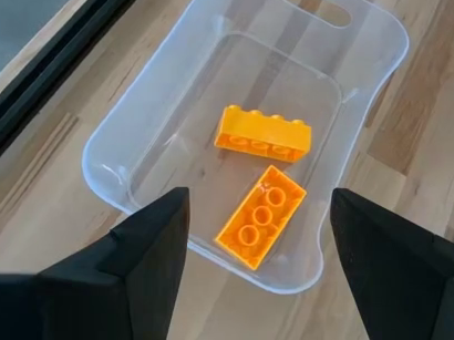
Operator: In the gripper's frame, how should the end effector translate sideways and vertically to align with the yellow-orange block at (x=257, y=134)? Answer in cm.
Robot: Right by 0.6 centimeters, then down by 2.5 centimeters
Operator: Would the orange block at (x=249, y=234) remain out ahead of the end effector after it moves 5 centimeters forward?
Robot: Yep
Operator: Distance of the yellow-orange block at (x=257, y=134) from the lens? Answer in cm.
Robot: 25.3 centimeters
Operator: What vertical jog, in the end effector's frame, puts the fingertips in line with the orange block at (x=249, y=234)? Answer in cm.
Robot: Down by 8.3 centimeters
